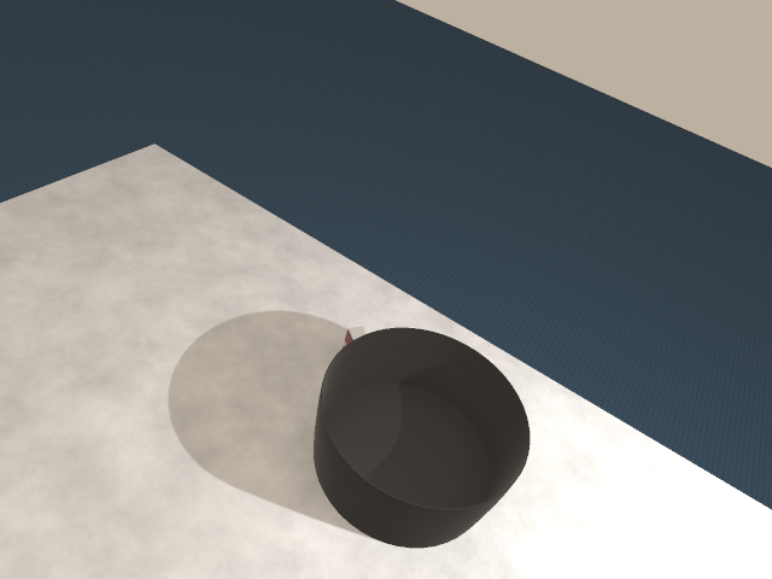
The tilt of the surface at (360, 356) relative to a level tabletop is 86 deg.
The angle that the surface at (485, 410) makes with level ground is 84 deg.
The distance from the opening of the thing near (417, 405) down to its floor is 3.7 inches.
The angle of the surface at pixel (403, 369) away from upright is 6 deg.
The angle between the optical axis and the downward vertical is 49 deg.
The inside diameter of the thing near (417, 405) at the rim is 8.8 inches.
